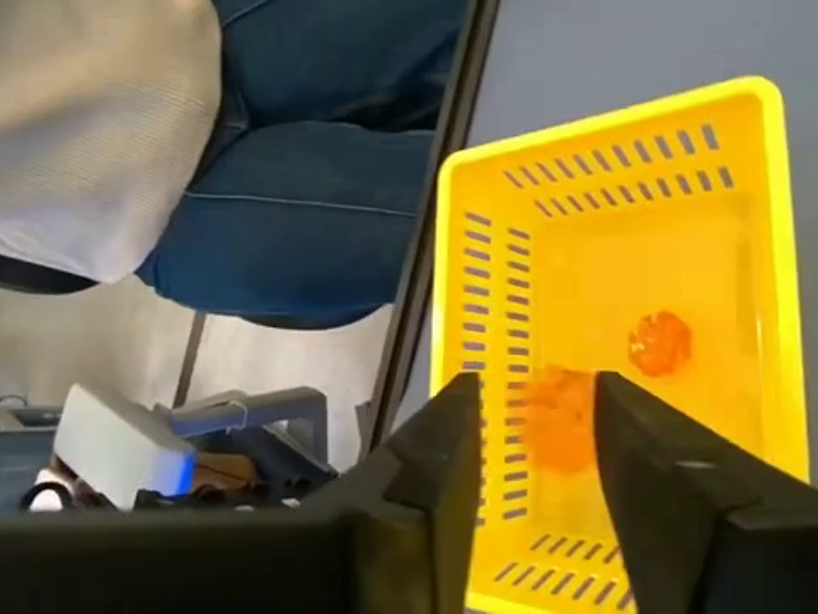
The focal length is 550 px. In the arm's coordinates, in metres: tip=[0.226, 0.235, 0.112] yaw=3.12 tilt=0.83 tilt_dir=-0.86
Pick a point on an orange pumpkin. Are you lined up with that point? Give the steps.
Orange pumpkin: at (563, 418)
Spot straight below the gripper: (698, 415)
Error right in the picture: about -0.051 m
Error up in the picture: about 0.000 m
Picture right, in the arm's axes = (cos(yaw), sin(yaw)) = (cos(3.12), sin(3.12)) = (-1.000, 0.022)
Picture up, in the arm's axes = (-sin(yaw), cos(yaw)) = (-0.022, -1.000)
Move = error right * picture right + error up * picture up = -0.051 * (-1.000, 0.022) + 0.000 * (-0.022, -1.000) = (0.051, -0.001) m
Goal = tip + move = (0.226, 0.235) + (0.051, -0.001) = (0.277, 0.234) m
Distance to move = sqrt(0.051^2 + (-0.001)^2) = 0.051 m
Lined up (within 0.02 m)? 0.051 >= 0.02, so no
